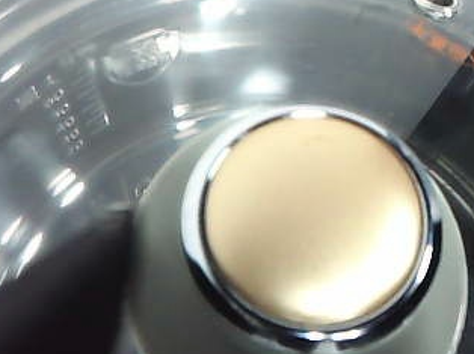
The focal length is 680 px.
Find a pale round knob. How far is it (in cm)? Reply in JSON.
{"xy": [316, 205], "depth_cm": 12.4}
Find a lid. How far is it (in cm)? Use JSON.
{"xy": [30, 116], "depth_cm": 20.0}
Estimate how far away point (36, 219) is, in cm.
20.5
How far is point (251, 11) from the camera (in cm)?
21.6
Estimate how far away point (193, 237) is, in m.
0.118
